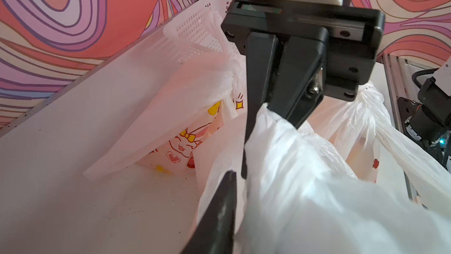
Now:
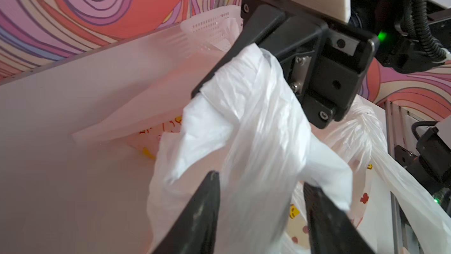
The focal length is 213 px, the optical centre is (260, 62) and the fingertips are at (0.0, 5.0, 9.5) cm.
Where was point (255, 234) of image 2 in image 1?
out of view
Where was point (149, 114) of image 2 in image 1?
[155, 135]
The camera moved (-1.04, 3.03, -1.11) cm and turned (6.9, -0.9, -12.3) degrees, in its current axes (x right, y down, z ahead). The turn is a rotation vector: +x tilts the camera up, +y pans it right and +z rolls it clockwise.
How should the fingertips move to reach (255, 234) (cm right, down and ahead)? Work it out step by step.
In image 1: out of view, so can't triangulate
Estimated depth ~ 9.0 cm
Right of the camera ~ -0.2 cm
Down from the camera ~ 6.8 cm
Offset = (right, down, depth) - fingertips = (-0.2, 6.8, 9.0) - (0.0, 5.0, 9.5) = (-0.2, 1.8, -0.5) cm
Between the fingers? maybe
